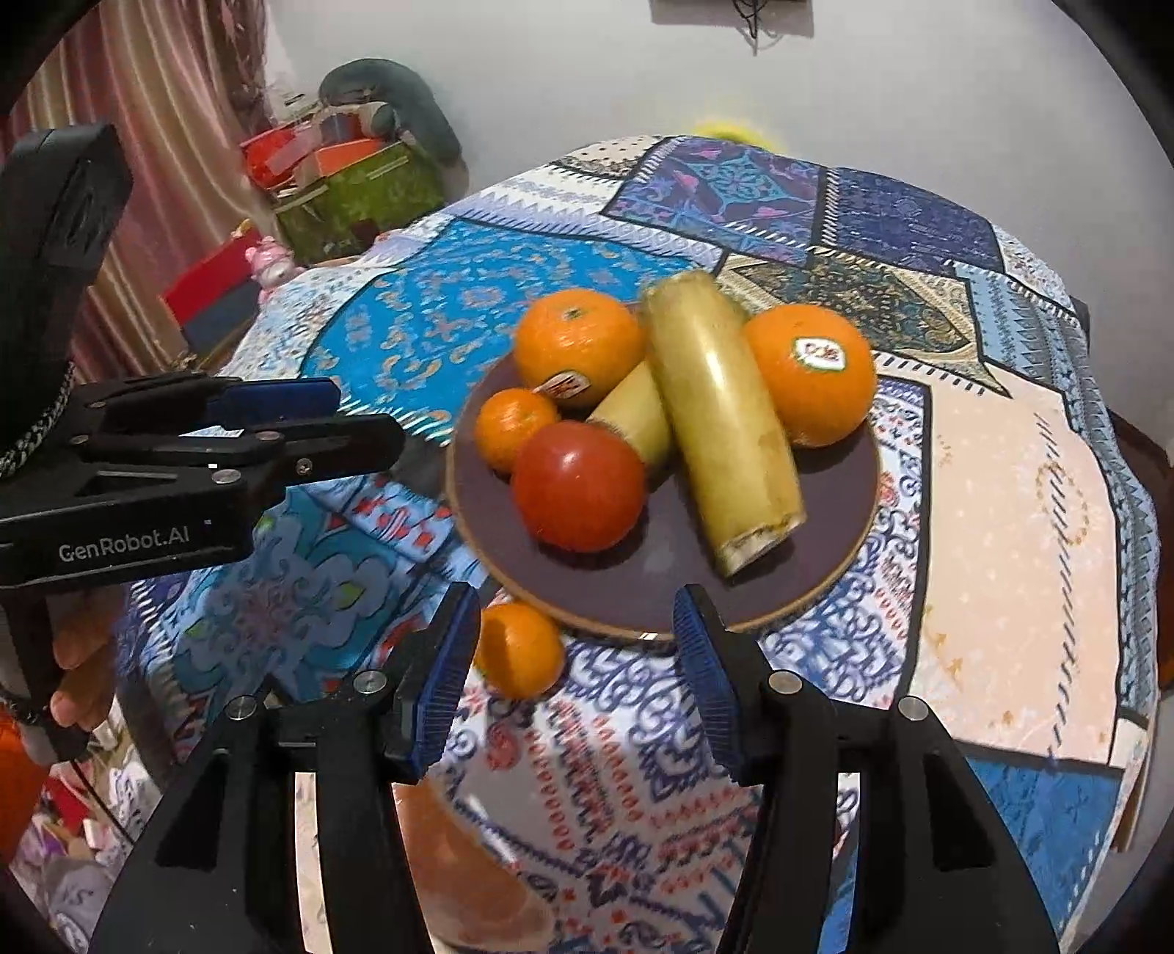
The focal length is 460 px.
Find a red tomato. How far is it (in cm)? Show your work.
Position in the image: (577, 481)
Edges: (514, 465), (642, 508)
Size in pixels = √((642 − 514)² + (508 − 465)²) = 135 px
True size ≈ 4.8 cm
Distance from the camera = focal length × true size ÷ size in pixels = 460 × 4.8 ÷ 135 = 16.4 cm
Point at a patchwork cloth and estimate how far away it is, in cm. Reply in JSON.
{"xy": [609, 789], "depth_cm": 12.4}
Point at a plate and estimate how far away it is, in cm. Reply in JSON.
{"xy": [621, 591], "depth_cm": 16.3}
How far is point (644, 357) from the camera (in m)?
0.205
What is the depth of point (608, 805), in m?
0.121
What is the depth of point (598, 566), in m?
0.174
